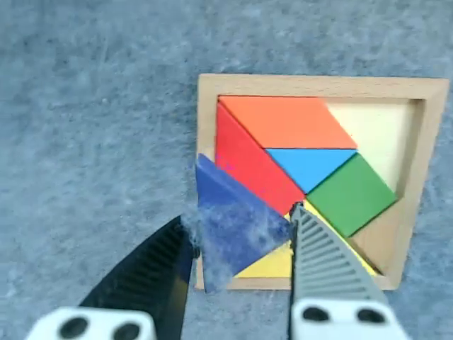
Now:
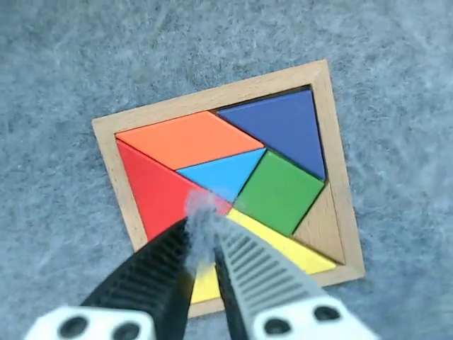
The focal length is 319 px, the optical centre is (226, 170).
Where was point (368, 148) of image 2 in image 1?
[447, 174]
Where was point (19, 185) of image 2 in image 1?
[98, 119]
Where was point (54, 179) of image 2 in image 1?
[136, 123]
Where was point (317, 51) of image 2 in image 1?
[440, 66]
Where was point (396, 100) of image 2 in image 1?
out of view
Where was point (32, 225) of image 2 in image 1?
[99, 165]
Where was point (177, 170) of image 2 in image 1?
[266, 149]
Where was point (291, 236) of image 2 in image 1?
[349, 238]
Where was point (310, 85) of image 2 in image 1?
[423, 100]
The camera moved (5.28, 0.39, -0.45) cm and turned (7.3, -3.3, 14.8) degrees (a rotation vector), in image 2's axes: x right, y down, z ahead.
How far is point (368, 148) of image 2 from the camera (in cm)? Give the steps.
In image 1: (447, 174)
Lens distortion: small
Corrected for the turn = (447, 174) rotated by (-7.3, 3.3, -14.8) degrees = (473, 154)
Parallax in x = 473 − 368 = 105 px
Pixels from centre = 473 − 226 = 247 px
Depth = (focal length × move right − pixels from centre × move ahead) ÷ parallax = (319 × 5.28 − 247 × (-0.45)) ÷ 105 = (1684.32 − (-111.15)) ÷ 105 = 1795.47 ÷ 105 = 17.1 cm
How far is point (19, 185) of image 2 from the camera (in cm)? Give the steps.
In image 1: (98, 119)
Lens distortion: small
Corrected for the turn = (98, 119) rotated by (-7.3, 3.3, -14.8) degrees = (116, 191)
Parallax in x = 116 − 19 = 97 px
Pixels from centre = 116 − 226 = -110 px
Depth = (focal length × move right − pixels from centre × move ahead) ÷ parallax = (319 × 5.28 − (-110) × (-0.45)) ÷ 97 = (1684.32 − 49.5) ÷ 97 = 1634.82 ÷ 97 = 16.9 cm
